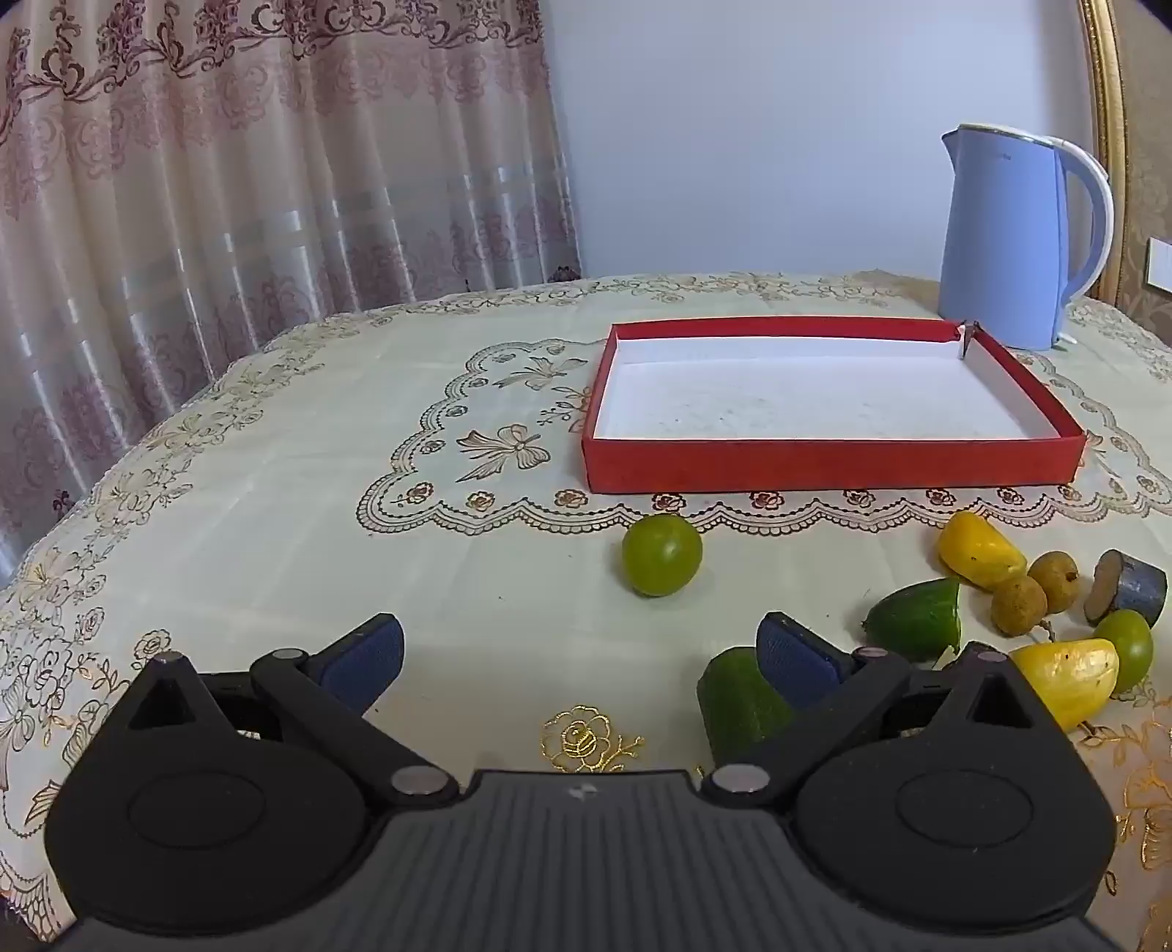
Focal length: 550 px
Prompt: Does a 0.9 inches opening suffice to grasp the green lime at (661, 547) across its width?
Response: no

